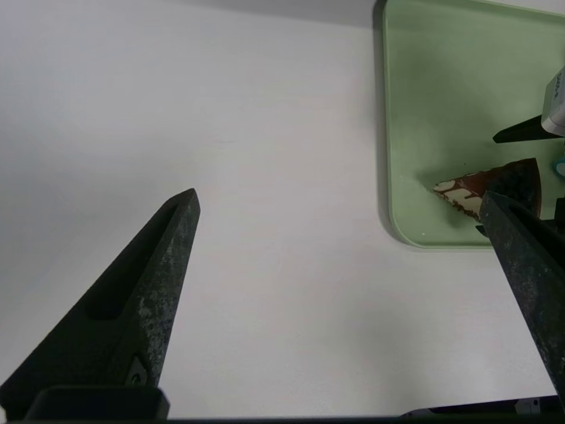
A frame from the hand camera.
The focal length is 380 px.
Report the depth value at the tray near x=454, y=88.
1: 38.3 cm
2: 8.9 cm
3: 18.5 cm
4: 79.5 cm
1

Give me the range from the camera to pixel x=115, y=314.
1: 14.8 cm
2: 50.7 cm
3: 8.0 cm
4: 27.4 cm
3

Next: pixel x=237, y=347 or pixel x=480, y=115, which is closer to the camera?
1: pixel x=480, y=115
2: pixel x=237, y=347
2

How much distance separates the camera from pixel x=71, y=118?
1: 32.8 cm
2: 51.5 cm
1

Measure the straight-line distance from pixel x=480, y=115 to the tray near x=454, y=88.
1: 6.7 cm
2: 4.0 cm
2

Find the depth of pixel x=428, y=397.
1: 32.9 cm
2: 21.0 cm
1

